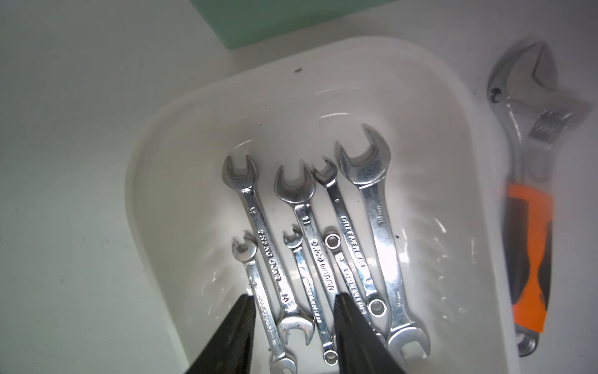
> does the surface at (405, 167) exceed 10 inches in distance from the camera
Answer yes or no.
No.
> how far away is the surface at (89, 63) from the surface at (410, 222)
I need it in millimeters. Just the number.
267
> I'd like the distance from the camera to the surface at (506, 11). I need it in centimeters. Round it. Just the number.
13
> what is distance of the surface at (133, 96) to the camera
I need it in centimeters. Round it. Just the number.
16
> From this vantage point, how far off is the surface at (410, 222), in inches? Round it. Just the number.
6
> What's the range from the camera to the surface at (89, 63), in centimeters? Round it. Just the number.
16
